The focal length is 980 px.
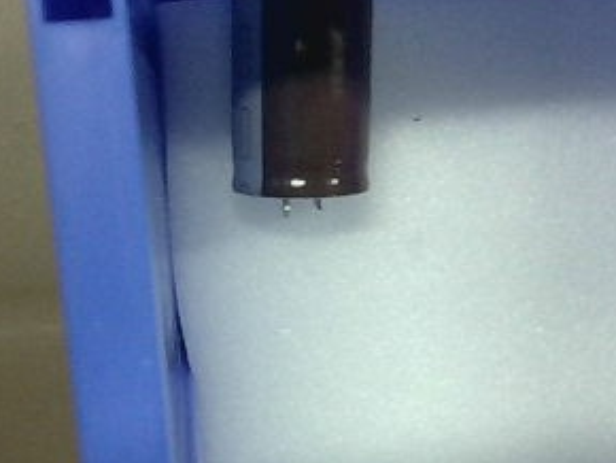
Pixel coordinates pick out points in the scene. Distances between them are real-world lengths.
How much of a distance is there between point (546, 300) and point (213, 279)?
0.082m

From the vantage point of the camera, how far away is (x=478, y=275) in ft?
0.788

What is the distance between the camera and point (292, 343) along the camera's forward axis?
235mm

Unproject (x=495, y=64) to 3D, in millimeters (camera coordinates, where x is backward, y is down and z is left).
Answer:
(-234, -39, -44)

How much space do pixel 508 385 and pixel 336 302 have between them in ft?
0.160

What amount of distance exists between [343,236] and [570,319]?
0.061 m

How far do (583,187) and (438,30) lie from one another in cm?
5.2

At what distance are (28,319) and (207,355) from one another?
0.042m

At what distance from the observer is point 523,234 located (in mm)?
240

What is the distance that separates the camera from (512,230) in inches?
9.44

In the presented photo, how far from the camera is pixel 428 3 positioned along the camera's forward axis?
0.229m

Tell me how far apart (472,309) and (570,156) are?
0.142 feet

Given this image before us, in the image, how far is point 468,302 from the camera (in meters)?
0.241

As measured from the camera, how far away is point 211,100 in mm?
225

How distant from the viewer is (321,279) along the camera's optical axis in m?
0.234

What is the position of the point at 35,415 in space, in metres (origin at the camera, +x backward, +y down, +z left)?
(-0.227, 0.043, 0.064)

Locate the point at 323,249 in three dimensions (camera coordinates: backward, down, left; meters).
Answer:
(-0.233, 0.004, -0.004)

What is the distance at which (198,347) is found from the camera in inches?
9.08
